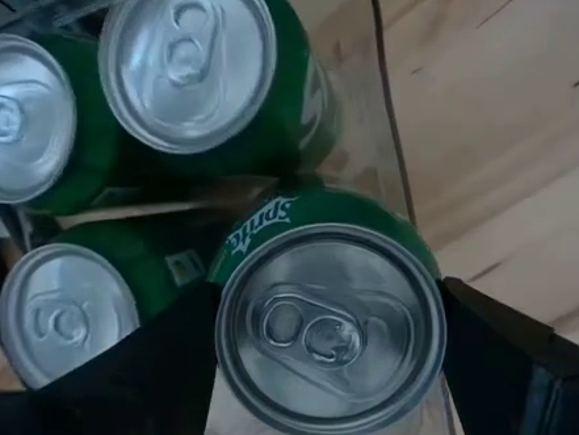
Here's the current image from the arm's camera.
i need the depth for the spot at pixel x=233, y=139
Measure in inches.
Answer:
~4.9 inches
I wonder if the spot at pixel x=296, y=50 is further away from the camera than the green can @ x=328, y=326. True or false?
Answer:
true
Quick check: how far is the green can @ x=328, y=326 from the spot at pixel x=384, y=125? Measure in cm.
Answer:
~16.3 centimeters
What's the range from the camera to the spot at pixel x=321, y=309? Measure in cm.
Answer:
~9.5 centimeters
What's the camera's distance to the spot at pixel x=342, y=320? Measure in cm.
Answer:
~9.5 centimeters
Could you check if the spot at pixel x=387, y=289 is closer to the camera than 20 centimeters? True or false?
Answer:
true
